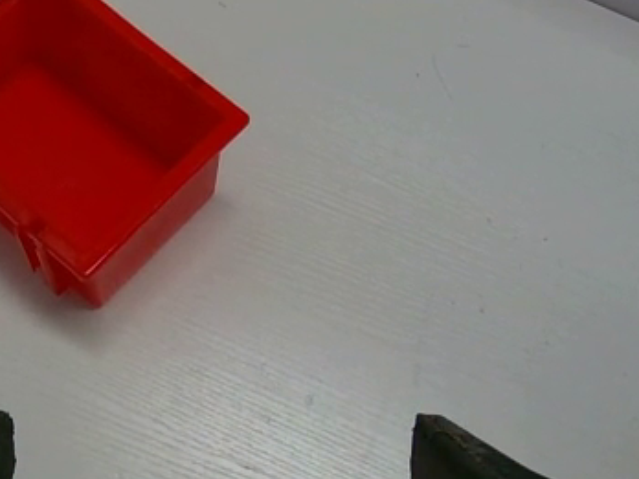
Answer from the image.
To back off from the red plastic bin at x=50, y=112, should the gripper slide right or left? right
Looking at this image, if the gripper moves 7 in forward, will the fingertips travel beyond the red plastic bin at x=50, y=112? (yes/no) no
